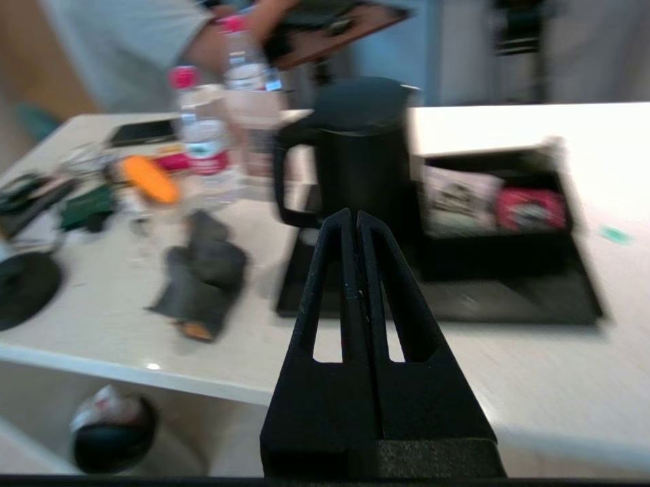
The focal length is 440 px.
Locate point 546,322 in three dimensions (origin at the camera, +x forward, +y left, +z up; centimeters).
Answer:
(46.6, -23.2, -8.4)

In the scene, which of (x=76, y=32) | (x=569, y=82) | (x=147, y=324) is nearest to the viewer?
(x=147, y=324)

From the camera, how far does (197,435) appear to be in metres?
1.320

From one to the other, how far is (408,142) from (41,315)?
530 millimetres

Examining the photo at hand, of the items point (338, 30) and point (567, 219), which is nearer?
point (567, 219)

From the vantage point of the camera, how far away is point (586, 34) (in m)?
1.536

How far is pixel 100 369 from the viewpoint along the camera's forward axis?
1.724ft

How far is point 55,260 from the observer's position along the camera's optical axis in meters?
0.648

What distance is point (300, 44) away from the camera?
1.311 m

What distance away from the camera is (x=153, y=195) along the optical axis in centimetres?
71.3

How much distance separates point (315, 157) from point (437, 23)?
1.579 m

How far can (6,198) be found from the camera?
777 millimetres

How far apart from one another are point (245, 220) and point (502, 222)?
356mm

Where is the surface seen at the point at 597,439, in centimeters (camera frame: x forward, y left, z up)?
(38.8, -24.0, -17.3)

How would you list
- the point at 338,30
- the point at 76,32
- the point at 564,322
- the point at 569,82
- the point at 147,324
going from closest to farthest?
1. the point at 564,322
2. the point at 147,324
3. the point at 76,32
4. the point at 338,30
5. the point at 569,82

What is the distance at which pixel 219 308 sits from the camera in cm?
51.0

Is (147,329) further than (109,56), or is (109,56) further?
(109,56)

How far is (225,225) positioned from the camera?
611mm

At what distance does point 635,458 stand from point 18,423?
1.084m

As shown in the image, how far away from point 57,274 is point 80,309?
8.1 centimetres

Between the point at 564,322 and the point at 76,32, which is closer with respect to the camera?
the point at 564,322

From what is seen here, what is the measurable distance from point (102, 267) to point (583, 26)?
1685 millimetres

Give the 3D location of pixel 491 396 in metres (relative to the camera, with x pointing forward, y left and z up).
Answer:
(0.425, -0.160, -0.147)
